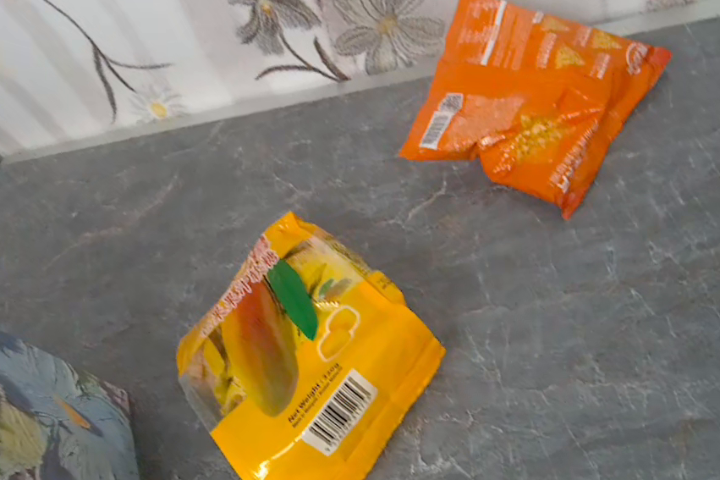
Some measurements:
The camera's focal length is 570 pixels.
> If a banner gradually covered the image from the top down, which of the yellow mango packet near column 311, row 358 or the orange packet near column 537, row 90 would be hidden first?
the orange packet
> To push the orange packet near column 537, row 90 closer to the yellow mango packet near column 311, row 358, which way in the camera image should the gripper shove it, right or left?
left
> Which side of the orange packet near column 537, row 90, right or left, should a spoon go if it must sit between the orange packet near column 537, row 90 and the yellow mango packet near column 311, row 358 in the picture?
left
